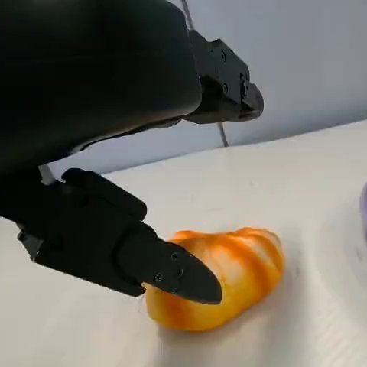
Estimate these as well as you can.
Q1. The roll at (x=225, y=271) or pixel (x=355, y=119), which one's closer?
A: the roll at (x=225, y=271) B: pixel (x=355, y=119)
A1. A

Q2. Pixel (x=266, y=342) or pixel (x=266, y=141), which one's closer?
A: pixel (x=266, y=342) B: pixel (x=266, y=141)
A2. A

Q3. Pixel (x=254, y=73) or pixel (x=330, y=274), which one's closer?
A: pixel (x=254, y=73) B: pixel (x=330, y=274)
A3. B

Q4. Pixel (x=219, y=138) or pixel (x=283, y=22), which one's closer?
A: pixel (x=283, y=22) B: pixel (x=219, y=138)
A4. A

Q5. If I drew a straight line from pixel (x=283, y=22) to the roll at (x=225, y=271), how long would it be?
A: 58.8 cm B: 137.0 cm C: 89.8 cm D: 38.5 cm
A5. D

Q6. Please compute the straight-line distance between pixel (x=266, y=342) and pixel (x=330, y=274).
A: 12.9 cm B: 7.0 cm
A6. B

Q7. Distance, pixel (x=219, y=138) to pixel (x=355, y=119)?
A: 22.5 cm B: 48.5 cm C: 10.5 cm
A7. A

